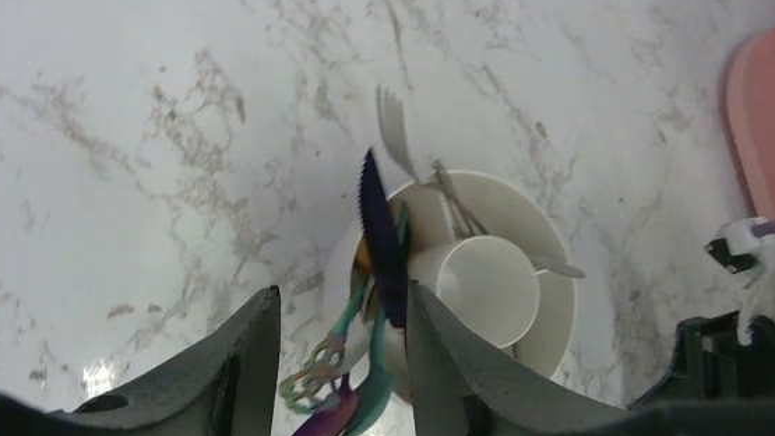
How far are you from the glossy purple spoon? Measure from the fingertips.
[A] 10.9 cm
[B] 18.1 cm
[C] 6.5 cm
[A]
